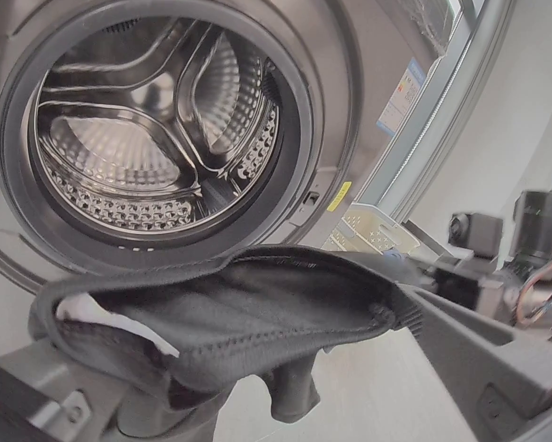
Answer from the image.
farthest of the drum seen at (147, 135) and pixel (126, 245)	drum seen at (147, 135)
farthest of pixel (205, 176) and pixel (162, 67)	pixel (205, 176)
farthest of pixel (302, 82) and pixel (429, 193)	pixel (429, 193)
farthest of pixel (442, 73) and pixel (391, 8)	pixel (442, 73)
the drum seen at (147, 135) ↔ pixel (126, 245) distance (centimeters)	25.4
